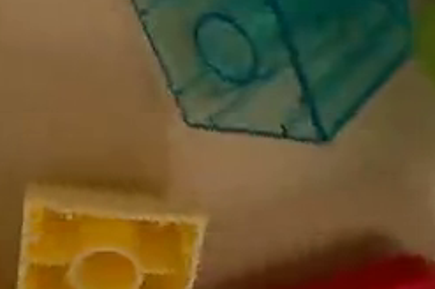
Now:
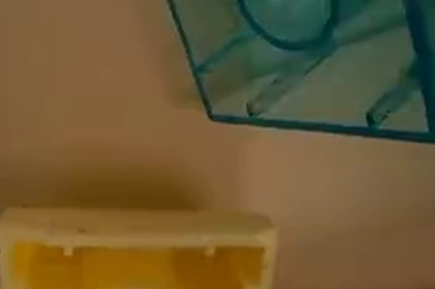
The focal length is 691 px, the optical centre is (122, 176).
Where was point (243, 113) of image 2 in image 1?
[207, 122]
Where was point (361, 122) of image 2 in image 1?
[279, 129]
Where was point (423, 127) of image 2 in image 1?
[313, 134]
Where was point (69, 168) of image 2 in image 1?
[91, 162]
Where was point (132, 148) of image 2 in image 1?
[135, 146]
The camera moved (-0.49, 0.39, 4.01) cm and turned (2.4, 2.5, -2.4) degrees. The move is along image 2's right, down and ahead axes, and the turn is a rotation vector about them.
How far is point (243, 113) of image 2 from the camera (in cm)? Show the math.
Same point in image 1: (207, 122)
Lens distortion: small
With the camera's turn undone = (207, 122) rotated by (-2.4, -2.5, 2.4) degrees = (178, 154)
Disparity in x = 178 - 243 = -65 px
Pixels from centre = 178 - 122 = 56 px
Depth = (focal length * move right - pixels from centre * move ahead) / disparity = (691 * (-0.49) - 56 * 4.01) / (-65) = (-338.59 - 224.56) / (-65) = -563.15 / (-65) = 8.7 cm
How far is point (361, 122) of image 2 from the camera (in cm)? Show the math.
Same point in image 1: (279, 129)
Lens distortion: small
With the camera's turn undone = (279, 129) rotated by (-2.4, -2.5, 2.4) degrees = (249, 164)
Disparity in x = 249 - 361 = -112 px
Pixels from centre = 249 - 122 = 127 px
Depth = (focal length * move right - pixels from centre * move ahead) / disparity = (691 * (-0.49) - 127 * 4.01) / (-112) = (-338.59 - 509.27) / (-112) = -847.86 / (-112) = 7.6 cm
